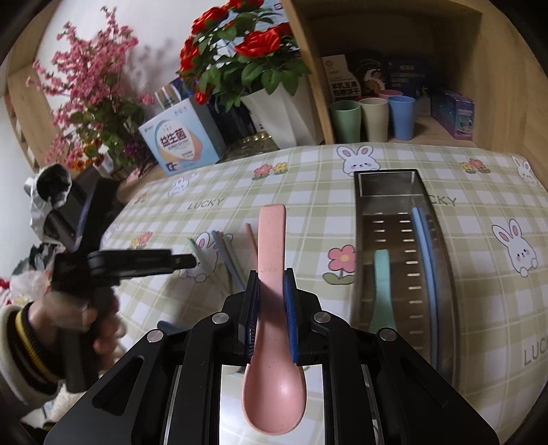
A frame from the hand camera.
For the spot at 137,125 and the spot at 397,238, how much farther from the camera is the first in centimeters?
67.2 cm
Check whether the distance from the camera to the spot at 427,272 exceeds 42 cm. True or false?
false
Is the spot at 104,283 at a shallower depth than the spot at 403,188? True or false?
true
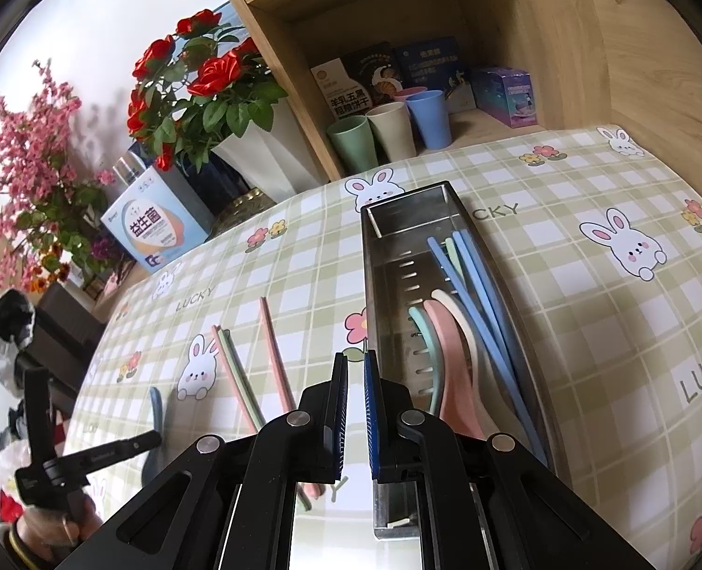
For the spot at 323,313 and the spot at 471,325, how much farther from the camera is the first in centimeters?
9.3 cm
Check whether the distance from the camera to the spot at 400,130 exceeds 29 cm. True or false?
true
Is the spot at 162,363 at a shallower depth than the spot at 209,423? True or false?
false
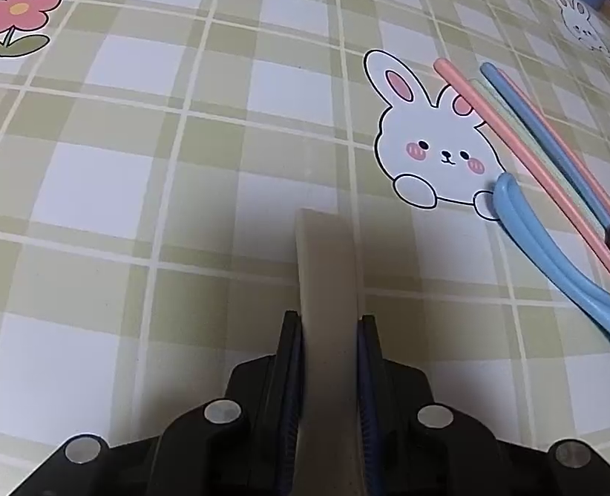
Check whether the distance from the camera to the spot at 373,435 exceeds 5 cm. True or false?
true
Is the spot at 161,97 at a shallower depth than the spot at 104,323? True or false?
false
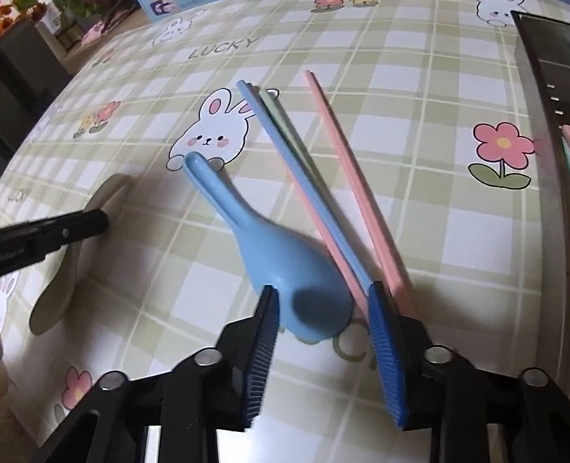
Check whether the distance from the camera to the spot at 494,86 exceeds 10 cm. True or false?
true
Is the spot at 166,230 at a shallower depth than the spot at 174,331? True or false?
false
